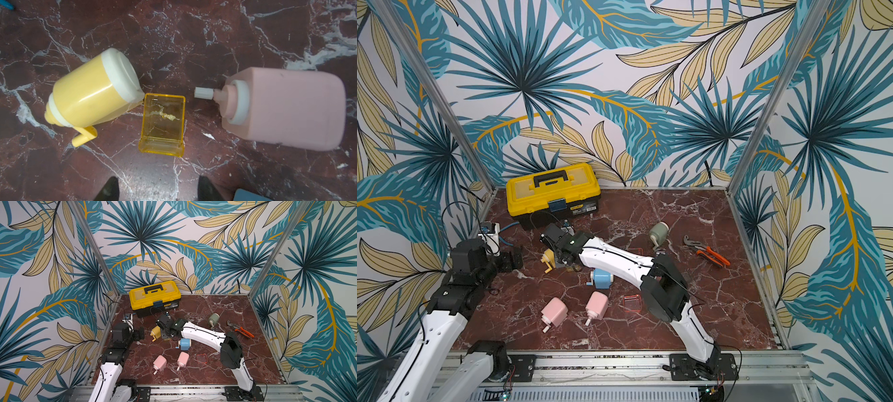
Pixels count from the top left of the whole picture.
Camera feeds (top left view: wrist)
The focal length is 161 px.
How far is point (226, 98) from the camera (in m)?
0.132
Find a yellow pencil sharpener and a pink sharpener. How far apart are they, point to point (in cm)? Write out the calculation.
Yellow pencil sharpener: pixel (91, 95), depth ~ 12.6 cm
Pink sharpener: pixel (287, 110), depth ~ 11.3 cm
Offset across the image ~ 14.4 cm
Depth offset = 12.6 - 11.3 = 1.3 cm
Straight-line distance = sqrt(offset across the image**2 + depth offset**2) = sqrt(14.4**2 + 1.3**2) = 14.5 cm
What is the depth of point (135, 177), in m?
0.200
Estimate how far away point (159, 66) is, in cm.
20.6
